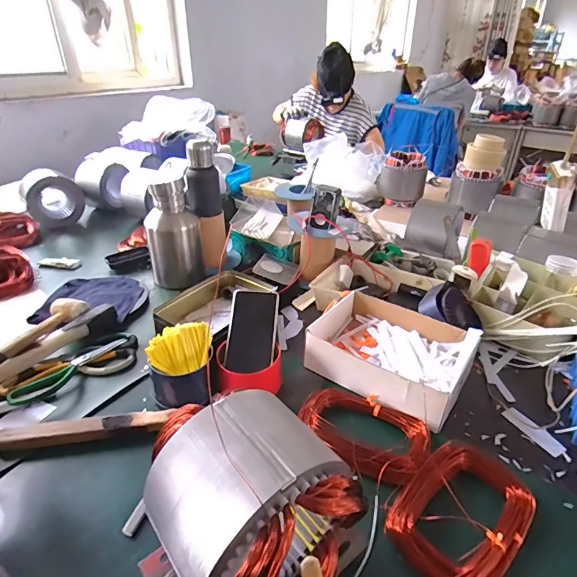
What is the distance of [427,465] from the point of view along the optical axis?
508mm

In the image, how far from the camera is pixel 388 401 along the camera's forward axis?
24.15 inches

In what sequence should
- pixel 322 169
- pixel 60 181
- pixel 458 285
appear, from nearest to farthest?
pixel 458 285 → pixel 60 181 → pixel 322 169

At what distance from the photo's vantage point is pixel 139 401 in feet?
2.061

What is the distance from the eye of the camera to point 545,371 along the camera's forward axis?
0.678m

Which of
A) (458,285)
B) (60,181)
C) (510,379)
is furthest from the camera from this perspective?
(60,181)

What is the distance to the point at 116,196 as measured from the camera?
1.332m

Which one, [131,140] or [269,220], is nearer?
[269,220]

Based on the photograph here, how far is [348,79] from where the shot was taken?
1.878 m

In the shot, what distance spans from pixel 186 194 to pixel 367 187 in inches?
34.06

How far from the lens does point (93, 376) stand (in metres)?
0.674

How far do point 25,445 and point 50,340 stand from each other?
203 millimetres

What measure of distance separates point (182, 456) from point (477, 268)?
26.47 inches

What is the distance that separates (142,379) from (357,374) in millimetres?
360

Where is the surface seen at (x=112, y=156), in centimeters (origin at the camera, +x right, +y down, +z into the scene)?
(-68.1, -50.8, 152.1)

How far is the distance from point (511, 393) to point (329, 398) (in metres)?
0.314

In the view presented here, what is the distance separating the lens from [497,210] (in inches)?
42.32

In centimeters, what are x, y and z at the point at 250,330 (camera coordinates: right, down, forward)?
(-6.4, 7.1, 67.1)

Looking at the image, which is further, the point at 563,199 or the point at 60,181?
the point at 60,181

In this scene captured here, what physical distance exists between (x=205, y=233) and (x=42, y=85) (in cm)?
167.7

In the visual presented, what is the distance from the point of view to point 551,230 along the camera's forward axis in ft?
2.973

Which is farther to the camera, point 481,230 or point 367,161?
point 367,161

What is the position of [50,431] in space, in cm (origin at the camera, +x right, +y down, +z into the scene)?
(-33.0, 19.9, 54.7)
